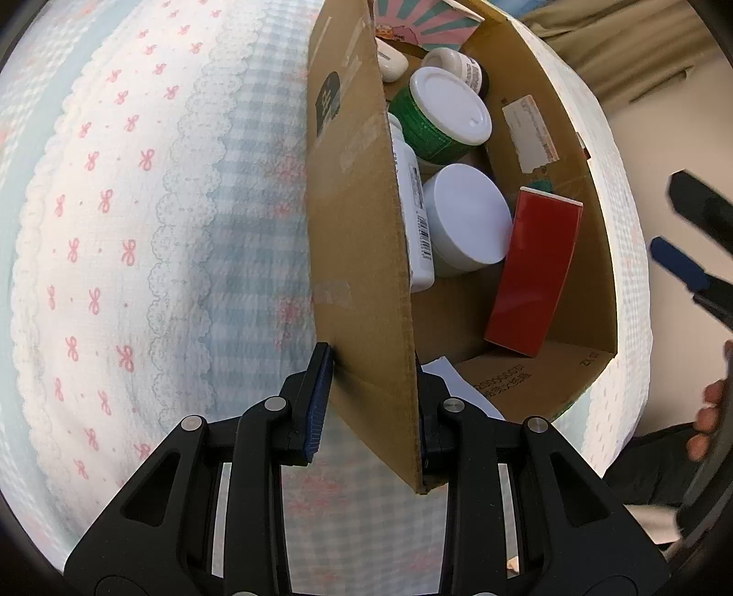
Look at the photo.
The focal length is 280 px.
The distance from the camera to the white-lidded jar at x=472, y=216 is 0.147 m.
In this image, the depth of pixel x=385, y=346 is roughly 0.078 m.
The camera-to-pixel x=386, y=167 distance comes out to 0.073 m.
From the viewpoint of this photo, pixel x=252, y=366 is 0.138 m away.
